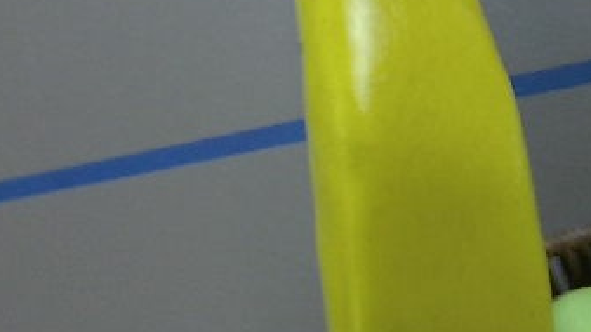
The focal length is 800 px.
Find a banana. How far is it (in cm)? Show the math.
Position in the image: (435, 282)
Edges: (315, 195), (528, 172)
Apparent size = sqrt((528 - 315)**2 + (195 - 172)**2) = 214 px
Physical size ~ 3.3 cm
Depth = focal length * physical size / apparent size = 800 * 3.3 / 214 = 12.3 cm
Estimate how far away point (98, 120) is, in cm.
39.7
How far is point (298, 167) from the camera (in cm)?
36.6
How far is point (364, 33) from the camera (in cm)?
12.5
